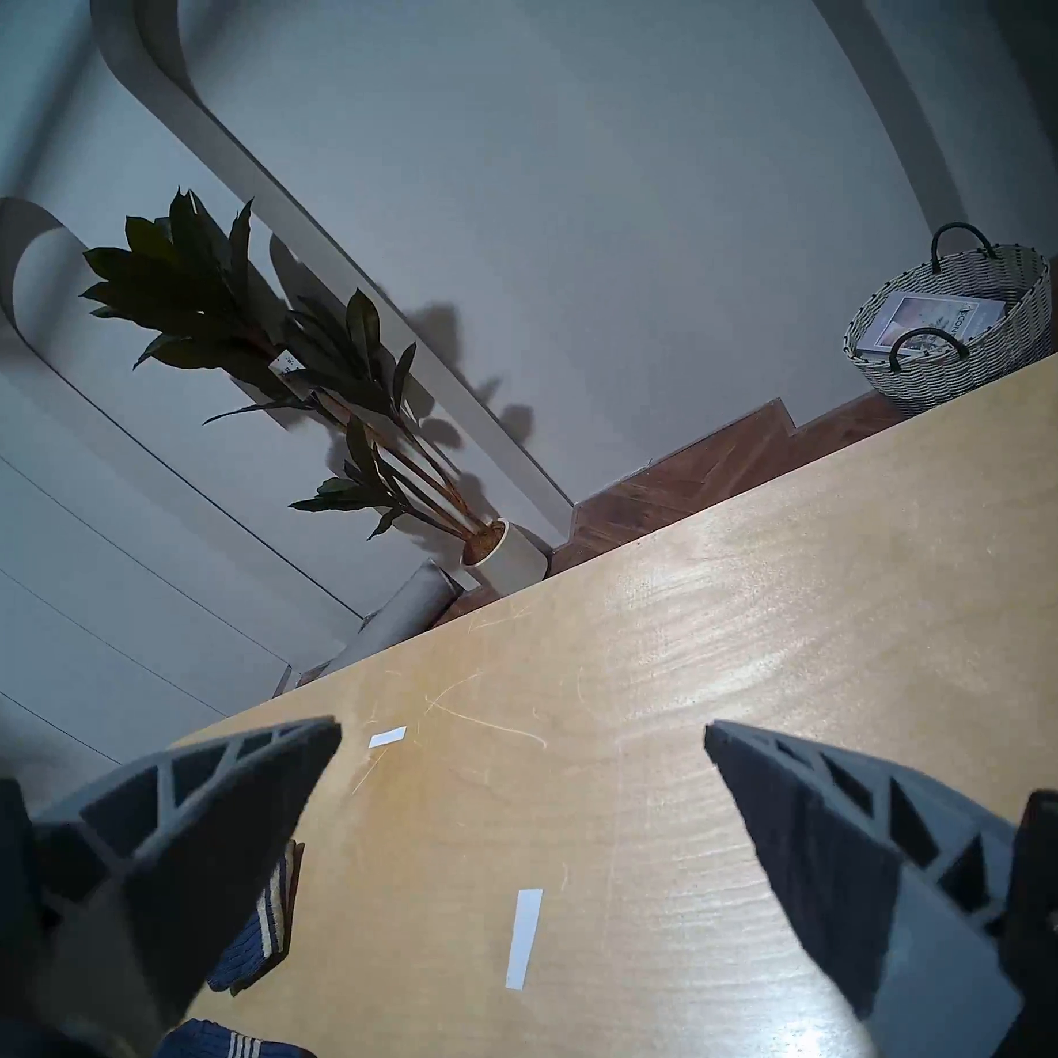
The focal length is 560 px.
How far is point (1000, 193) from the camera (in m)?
1.118
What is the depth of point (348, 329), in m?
1.485
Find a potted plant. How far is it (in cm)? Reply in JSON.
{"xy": [184, 279], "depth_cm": 122.6}
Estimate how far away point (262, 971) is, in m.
0.342
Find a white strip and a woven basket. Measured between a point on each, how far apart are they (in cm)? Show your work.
White strip: pixel (527, 910), depth ~ 25.2 cm
Woven basket: pixel (1013, 275), depth ~ 87.2 cm
Gap across the image ~ 118.0 cm
Depth gap = 87.2 - 25.2 = 62.0 cm
Total distance = sqrt(gap across the image**2 + depth gap**2) = sqrt(118.0**2 + 62.0**2) = 133.3 cm
